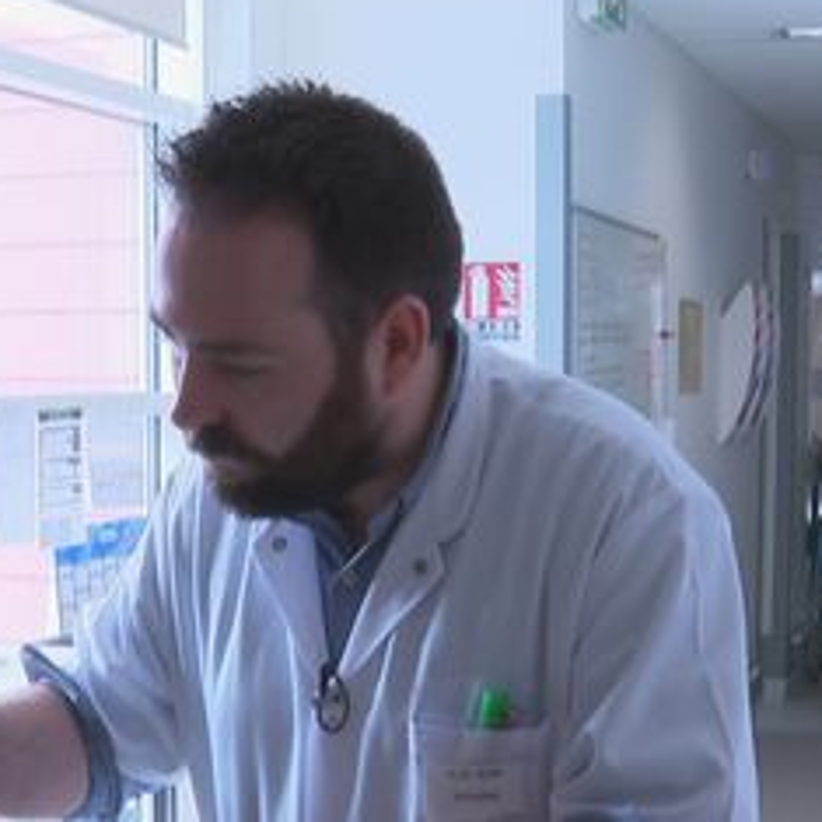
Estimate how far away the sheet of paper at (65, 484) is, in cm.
466.8
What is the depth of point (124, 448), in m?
4.957
